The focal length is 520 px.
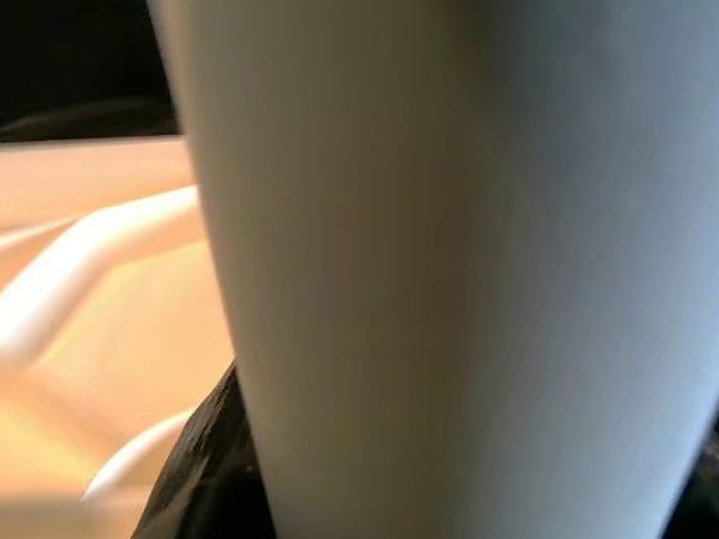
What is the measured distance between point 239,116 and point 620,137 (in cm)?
3.4

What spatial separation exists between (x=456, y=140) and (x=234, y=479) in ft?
0.154

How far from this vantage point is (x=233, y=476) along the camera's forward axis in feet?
0.205

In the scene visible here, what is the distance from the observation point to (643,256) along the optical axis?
46mm

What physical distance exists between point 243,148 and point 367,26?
0.055 ft

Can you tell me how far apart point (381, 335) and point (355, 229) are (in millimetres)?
11

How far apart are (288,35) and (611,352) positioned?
1.65 inches

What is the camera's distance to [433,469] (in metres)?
0.057

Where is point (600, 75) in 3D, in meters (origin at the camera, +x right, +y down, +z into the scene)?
(0.019, -0.015, 0.039)

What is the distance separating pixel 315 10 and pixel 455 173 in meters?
0.017

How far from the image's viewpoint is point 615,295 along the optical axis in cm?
4.7

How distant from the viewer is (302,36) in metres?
0.043

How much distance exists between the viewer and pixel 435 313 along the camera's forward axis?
0.049m

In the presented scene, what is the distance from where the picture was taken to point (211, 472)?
6.2 cm

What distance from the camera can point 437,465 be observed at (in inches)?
2.21

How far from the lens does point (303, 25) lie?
4.2cm

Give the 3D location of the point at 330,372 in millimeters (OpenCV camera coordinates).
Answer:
(-3, 11, 56)

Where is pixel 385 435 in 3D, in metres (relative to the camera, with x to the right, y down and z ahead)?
(0.003, 0.018, 0.056)
